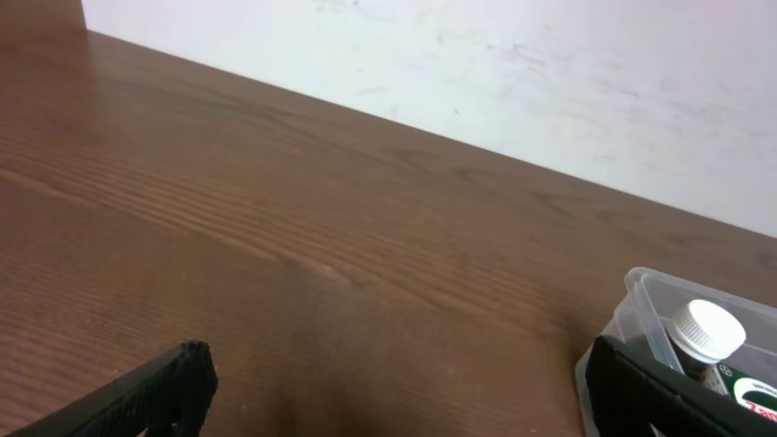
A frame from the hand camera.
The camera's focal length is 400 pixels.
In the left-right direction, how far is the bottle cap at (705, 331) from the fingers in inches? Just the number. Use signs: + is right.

+6.7

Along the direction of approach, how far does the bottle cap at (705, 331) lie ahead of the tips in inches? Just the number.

3.6

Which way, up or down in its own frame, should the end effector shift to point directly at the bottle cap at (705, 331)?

down

